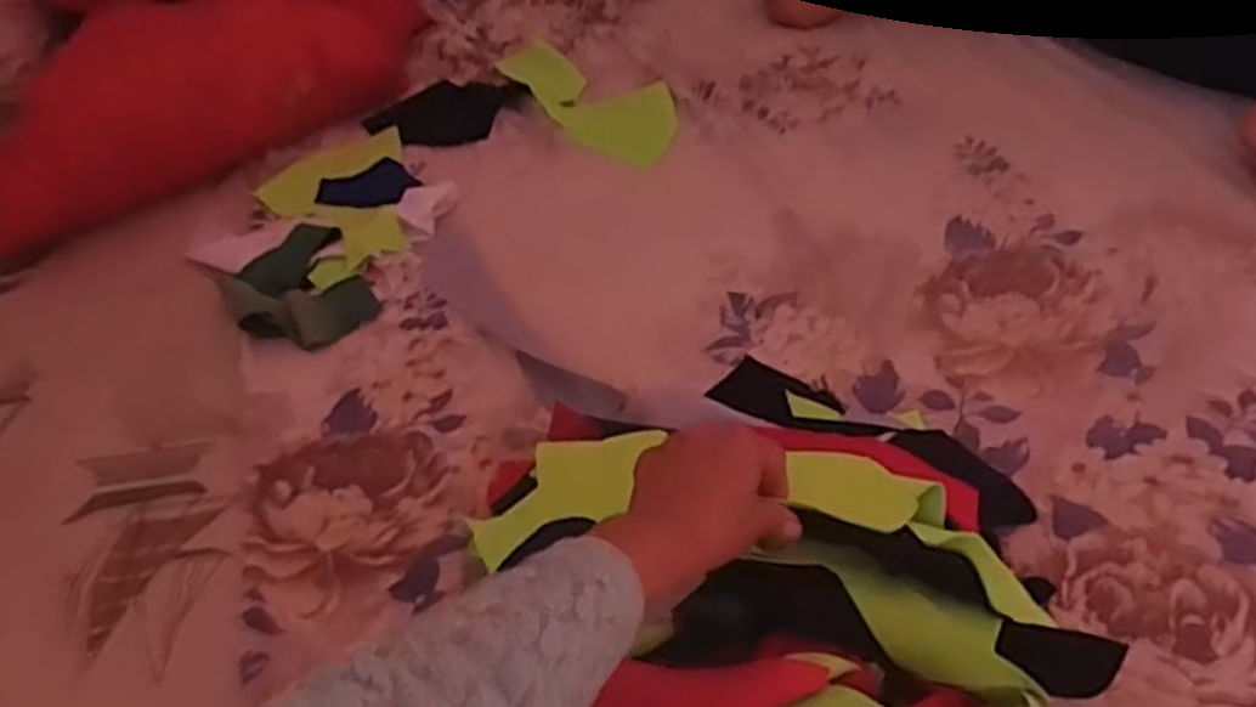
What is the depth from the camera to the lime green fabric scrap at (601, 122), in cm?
110.5
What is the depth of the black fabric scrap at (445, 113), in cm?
110.6
